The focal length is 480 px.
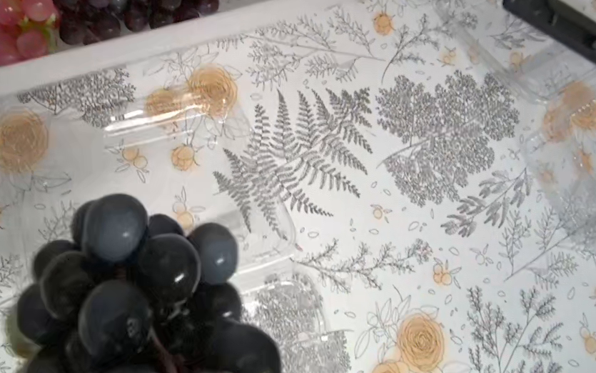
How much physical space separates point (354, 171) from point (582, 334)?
0.745 ft

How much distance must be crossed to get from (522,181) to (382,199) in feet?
0.46

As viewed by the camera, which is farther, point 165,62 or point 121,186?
point 165,62

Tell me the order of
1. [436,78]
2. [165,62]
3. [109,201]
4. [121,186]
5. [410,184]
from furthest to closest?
1. [436,78]
2. [410,184]
3. [165,62]
4. [121,186]
5. [109,201]

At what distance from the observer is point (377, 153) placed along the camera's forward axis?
0.42 m

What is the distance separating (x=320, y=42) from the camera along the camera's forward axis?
1.364 feet

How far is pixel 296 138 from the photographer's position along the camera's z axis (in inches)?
15.33

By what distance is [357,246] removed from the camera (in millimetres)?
393

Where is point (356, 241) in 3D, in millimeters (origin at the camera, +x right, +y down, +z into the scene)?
(41, 38, 393)

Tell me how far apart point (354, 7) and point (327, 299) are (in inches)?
9.32

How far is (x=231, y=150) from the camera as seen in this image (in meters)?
0.36

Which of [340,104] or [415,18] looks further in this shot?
[415,18]

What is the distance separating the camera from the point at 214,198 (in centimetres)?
35.3

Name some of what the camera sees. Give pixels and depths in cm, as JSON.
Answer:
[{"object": "basket", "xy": [98, 52], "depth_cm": 23.1}]

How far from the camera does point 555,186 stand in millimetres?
484

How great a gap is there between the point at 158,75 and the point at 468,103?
278 mm

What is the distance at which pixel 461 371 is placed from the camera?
408 millimetres

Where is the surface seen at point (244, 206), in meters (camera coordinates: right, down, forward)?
(-0.042, 0.013, 0.361)
